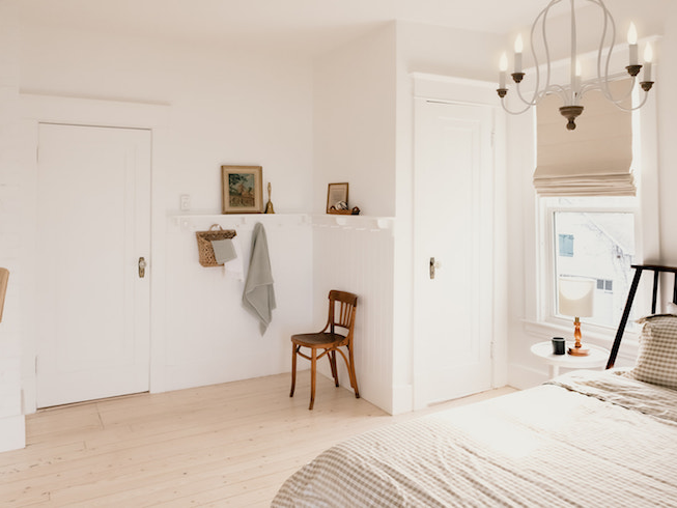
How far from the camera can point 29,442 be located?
320cm

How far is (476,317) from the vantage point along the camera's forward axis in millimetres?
4086

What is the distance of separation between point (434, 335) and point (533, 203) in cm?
122

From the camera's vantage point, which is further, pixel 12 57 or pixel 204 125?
pixel 204 125

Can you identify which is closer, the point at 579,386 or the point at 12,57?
the point at 579,386

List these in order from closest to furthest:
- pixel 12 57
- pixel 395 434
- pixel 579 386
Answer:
pixel 395 434, pixel 579 386, pixel 12 57

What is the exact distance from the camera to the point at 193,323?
4254mm

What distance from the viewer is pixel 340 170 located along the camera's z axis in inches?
169

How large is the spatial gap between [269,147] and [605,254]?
2711mm

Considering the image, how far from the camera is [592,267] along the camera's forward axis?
3.69 m

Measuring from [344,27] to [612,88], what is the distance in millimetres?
1816

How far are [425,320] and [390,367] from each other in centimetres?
42

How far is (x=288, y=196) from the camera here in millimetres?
4617

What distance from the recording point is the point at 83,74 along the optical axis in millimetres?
3777

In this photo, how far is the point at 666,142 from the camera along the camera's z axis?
3.13 m

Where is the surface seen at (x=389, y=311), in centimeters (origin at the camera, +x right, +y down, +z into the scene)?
(35, 40, 372)

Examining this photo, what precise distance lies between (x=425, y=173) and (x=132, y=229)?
2234 millimetres

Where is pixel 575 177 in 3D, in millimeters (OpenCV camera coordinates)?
(1584, -509, 3583)

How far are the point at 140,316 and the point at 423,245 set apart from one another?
2.23 meters

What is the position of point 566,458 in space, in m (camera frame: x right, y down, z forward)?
(0.81, 0.73, 1.90)

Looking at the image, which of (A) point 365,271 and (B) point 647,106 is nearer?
(B) point 647,106

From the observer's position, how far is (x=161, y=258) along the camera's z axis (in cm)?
409

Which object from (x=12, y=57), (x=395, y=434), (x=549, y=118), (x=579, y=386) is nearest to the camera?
(x=395, y=434)
